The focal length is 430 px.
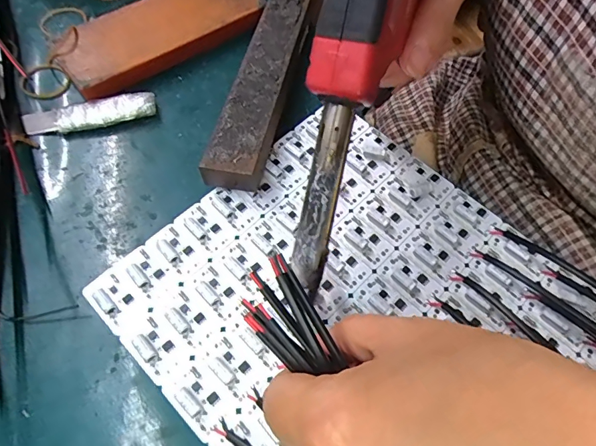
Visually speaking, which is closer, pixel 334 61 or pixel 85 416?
pixel 334 61

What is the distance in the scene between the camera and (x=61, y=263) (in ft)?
0.808

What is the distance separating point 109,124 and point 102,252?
0.300ft

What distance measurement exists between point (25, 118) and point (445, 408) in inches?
12.02

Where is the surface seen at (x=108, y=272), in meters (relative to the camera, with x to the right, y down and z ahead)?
(-0.103, 0.027, 0.241)

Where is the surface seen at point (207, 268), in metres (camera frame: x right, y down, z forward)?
(-0.050, 0.025, 0.243)

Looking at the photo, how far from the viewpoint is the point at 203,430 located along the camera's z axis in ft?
0.672

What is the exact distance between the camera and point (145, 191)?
268 millimetres

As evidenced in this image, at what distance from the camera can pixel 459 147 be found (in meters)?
0.330

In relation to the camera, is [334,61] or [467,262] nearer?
[334,61]

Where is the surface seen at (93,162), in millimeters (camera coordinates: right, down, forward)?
(-129, -39, 280)

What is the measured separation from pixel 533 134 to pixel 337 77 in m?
0.147

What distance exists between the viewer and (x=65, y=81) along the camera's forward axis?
0.314 m

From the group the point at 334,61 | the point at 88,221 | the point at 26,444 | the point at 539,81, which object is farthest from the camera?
the point at 88,221

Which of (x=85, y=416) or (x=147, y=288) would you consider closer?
(x=85, y=416)

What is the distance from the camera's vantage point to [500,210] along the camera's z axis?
295mm

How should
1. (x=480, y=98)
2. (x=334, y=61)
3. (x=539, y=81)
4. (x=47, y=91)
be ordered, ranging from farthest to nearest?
(x=480, y=98) → (x=47, y=91) → (x=539, y=81) → (x=334, y=61)

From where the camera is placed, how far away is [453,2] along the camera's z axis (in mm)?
210

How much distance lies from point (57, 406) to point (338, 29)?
214 mm

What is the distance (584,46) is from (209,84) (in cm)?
23.1

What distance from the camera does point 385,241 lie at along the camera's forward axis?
0.820 feet

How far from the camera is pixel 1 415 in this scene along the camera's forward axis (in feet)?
0.691

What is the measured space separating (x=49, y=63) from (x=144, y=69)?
0.230 ft
